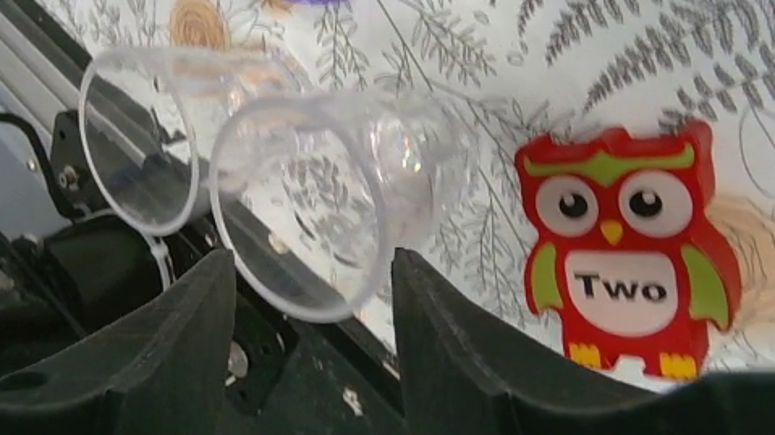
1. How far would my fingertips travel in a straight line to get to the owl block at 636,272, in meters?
0.091
